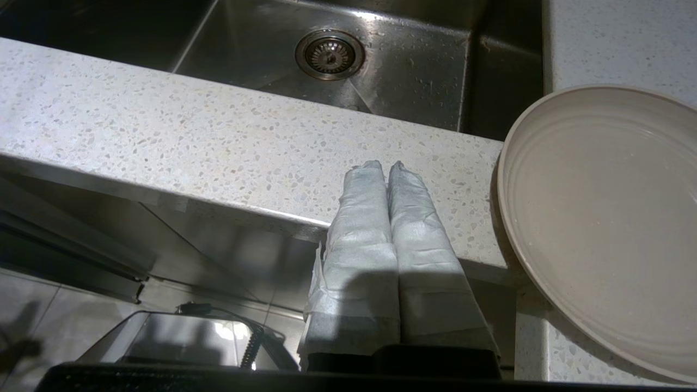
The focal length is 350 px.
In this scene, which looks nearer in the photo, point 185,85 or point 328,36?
point 185,85

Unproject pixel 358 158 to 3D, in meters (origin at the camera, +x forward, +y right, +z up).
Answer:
(0.248, 0.006, 0.028)

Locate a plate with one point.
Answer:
(599, 218)

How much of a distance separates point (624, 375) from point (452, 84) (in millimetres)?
477

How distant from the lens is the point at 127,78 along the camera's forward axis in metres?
0.276

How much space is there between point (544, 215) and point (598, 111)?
0.324 ft

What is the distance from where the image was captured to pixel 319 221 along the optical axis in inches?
8.92

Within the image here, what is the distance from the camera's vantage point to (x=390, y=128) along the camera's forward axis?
0.259 metres

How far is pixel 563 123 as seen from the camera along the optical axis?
25.8 cm

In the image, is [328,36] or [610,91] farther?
[328,36]

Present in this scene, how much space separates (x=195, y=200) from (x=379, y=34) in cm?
52.2

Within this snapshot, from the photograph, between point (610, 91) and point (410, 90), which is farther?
point (410, 90)

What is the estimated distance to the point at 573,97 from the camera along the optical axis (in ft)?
0.836

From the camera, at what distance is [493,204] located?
23.1 centimetres

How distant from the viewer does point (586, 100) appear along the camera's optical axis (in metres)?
0.258

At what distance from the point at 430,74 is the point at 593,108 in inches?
14.11

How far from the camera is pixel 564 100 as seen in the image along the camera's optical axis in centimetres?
25.4

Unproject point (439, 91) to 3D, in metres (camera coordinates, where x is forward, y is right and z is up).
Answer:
(0.571, 0.146, 0.173)
